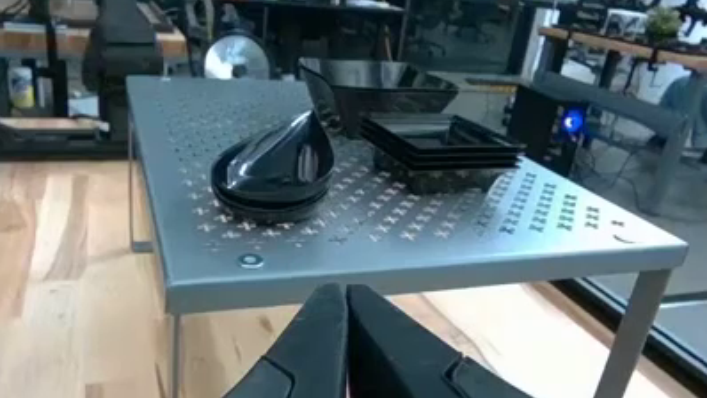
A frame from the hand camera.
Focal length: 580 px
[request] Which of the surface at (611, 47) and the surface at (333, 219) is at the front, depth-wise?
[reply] The surface at (333, 219)
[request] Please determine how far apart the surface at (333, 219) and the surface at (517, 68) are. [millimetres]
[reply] 5197 millimeters
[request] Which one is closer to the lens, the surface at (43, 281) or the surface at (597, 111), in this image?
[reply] The surface at (43, 281)
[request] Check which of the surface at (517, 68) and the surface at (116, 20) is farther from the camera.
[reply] The surface at (517, 68)
